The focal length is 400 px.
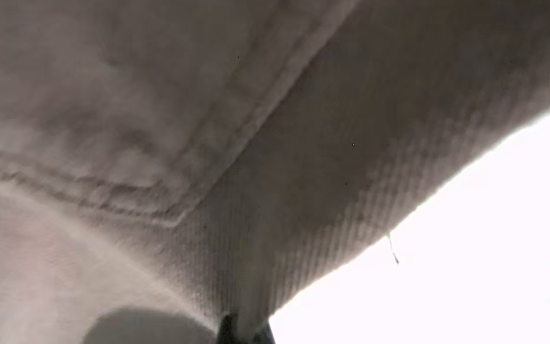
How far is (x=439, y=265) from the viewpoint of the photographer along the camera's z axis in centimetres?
16.4

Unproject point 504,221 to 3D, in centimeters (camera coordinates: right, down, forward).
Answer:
(7.3, 1.3, 13.9)

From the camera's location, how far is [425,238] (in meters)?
0.150

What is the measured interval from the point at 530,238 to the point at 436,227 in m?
0.030

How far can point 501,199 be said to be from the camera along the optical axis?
0.131 m

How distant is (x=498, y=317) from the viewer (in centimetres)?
19.3

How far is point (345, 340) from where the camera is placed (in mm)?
233

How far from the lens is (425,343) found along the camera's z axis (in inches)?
8.87

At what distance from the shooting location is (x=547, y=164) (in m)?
0.117

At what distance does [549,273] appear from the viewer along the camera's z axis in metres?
0.162

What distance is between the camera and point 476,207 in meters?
0.134

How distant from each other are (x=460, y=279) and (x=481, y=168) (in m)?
0.065

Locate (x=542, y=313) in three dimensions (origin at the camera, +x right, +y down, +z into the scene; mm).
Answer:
(110, 53, 186)

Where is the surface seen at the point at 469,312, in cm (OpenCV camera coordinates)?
(8.3, 5.5, 19.2)
